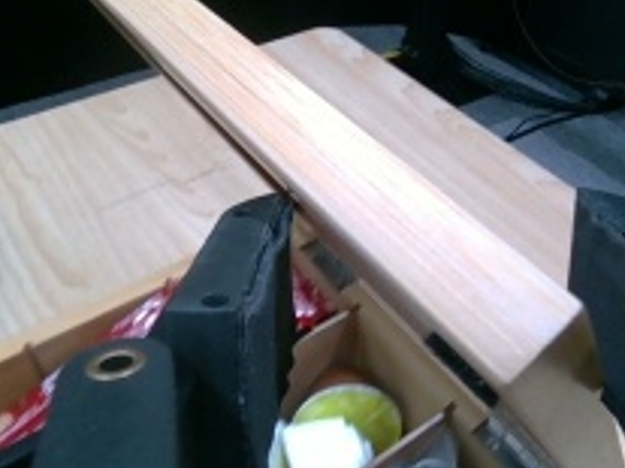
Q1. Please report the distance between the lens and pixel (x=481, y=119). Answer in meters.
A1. 1.7

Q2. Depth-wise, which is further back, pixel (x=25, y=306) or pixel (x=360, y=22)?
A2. pixel (x=360, y=22)

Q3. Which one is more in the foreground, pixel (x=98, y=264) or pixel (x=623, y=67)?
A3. pixel (x=98, y=264)

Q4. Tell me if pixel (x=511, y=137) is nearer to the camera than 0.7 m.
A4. nope

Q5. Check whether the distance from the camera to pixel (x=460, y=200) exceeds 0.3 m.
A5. yep

